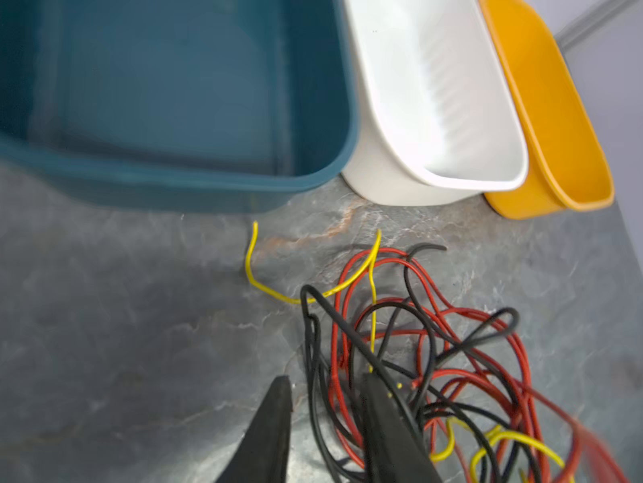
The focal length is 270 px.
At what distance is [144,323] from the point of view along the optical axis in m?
0.14

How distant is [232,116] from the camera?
0.18 meters

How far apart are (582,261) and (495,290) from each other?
216 millimetres

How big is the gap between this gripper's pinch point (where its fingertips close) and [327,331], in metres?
0.08

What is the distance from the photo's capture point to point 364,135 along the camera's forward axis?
0.17 metres

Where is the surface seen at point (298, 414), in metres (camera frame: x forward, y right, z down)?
(0.159, -0.013, 0.093)

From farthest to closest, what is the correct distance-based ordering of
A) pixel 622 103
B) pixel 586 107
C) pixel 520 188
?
pixel 586 107, pixel 622 103, pixel 520 188

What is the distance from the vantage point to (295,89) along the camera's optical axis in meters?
0.20

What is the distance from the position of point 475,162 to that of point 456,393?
18.7 centimetres

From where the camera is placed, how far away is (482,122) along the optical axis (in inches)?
9.95

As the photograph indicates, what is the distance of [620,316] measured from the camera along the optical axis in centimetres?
39.0

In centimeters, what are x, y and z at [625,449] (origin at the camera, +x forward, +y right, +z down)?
(31.1, 34.4, 22.0)

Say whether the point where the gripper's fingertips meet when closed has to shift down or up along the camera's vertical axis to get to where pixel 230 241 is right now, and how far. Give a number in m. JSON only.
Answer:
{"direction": "up", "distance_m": 0.050}

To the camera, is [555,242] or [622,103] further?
[622,103]

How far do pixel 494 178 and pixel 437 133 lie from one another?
0.268ft

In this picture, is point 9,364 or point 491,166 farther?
point 491,166

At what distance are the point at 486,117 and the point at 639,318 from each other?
1.432 feet

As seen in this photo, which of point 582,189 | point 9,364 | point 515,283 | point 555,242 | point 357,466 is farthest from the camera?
point 555,242

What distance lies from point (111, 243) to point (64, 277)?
0.075 ft

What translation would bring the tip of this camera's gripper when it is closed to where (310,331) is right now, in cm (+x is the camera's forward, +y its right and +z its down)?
(7.2, -0.6, 0.2)

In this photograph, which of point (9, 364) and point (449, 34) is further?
point (449, 34)

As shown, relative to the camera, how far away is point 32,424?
0.11 meters

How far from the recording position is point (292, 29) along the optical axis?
0.680 feet

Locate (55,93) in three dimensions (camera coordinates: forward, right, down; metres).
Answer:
(0.136, -0.135, -0.070)

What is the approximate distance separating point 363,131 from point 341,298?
0.10 m

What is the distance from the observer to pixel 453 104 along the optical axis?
0.28m

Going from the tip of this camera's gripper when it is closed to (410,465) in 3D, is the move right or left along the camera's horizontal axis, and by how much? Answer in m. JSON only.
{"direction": "right", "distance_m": 0.020}
